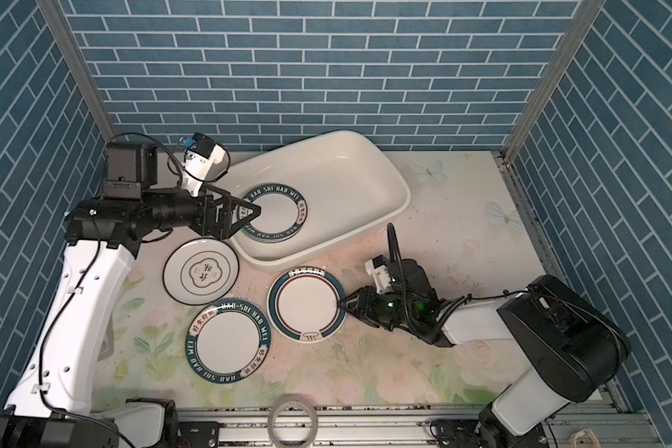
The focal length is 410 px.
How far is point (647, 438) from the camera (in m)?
0.781
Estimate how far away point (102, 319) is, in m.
0.449
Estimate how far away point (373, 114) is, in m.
1.164
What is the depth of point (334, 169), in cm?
115.6
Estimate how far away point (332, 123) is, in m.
1.185
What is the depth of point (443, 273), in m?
0.987
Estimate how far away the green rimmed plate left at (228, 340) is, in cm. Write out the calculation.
Edges: (198, 310), (257, 369)
True size ≈ 18.0 cm
Size in pixels = √((257 - 198)² + (369 - 310)²) = 83 px
Depth = focal length × true size / size in pixels = 410 × 18.0 / 83 = 88.9 cm
